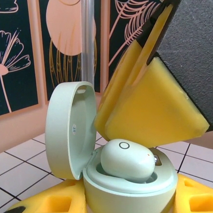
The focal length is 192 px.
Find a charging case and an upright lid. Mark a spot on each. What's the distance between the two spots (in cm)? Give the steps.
Charging case: at (130, 200), depth ~ 6.9 cm
Upright lid: at (65, 131), depth ~ 7.5 cm
Gap in the image plane ~ 3.5 cm
Depth gap = 7.5 - 6.9 = 0.6 cm
Straight-line distance = sqrt(gap in the image plane**2 + depth gap**2) = sqrt(3.5**2 + 0.6**2) = 3.6 cm
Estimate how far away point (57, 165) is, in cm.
7.7
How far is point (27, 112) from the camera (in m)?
0.657
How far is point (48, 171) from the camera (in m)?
0.516
